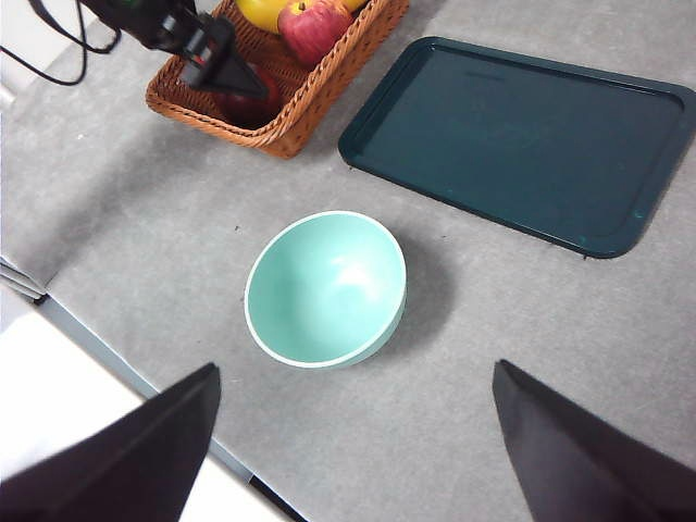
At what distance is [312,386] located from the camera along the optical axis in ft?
1.22

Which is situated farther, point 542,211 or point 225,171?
point 225,171

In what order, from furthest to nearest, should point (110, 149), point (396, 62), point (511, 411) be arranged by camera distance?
1. point (110, 149)
2. point (396, 62)
3. point (511, 411)

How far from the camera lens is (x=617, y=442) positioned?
8.2 centimetres

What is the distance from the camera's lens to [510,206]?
38.4 centimetres

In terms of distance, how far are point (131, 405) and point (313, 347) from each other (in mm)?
173

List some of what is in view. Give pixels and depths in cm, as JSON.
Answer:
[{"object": "green bowl", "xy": [325, 288], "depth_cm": 39.6}, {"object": "dark tray", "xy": [523, 143], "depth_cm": 40.8}]

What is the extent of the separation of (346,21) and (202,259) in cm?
26.5

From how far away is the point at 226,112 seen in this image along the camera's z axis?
0.49 metres

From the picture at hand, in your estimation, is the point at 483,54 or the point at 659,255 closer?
the point at 659,255

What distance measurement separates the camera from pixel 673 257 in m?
0.33

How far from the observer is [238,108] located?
0.47 meters

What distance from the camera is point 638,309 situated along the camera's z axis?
0.32m

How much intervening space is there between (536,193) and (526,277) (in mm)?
72

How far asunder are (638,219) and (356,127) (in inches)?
10.02

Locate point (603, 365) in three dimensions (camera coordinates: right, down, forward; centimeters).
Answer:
(15.8, 6.8, 31.6)

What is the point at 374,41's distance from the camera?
506 mm

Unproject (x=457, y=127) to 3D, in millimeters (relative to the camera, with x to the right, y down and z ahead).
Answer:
(89, -117, 437)
